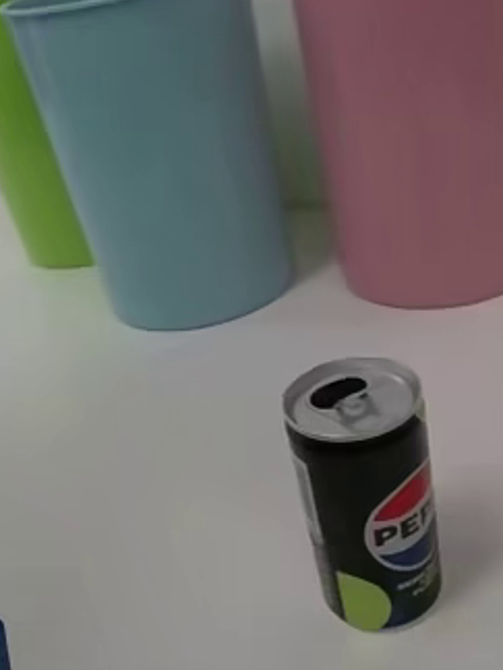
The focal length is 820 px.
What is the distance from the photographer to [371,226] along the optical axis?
1.770ft

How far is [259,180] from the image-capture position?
57.1 cm

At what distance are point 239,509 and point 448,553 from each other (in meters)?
0.109

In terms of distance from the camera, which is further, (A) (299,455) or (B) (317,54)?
(B) (317,54)

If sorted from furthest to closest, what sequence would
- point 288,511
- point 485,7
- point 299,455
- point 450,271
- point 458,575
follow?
1. point 450,271
2. point 485,7
3. point 288,511
4. point 458,575
5. point 299,455

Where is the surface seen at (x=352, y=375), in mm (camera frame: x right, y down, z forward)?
(39, 16, 311)

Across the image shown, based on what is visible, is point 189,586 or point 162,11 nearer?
point 189,586

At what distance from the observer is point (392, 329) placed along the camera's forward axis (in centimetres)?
53.4

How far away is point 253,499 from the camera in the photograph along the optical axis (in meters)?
0.413

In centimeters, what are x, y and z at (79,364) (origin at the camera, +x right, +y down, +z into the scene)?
(-11.9, 2.2, 57.5)

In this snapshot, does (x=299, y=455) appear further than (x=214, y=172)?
No

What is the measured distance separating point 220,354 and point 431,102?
0.207 metres

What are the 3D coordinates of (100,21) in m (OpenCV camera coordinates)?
(-0.086, -0.179, 0.488)

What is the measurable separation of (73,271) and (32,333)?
11.0 centimetres

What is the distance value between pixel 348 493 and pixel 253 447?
0.540 feet

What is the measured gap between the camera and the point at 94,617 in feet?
1.194

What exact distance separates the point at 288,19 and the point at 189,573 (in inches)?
18.73

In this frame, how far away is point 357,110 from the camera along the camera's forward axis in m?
0.502

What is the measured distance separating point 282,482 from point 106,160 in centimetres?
24.7

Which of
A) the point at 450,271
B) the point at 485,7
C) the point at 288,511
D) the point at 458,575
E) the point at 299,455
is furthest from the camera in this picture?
the point at 450,271

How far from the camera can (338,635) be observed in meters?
0.325

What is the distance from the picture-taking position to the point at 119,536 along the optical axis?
1.339 ft

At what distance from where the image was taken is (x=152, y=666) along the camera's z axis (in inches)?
13.06
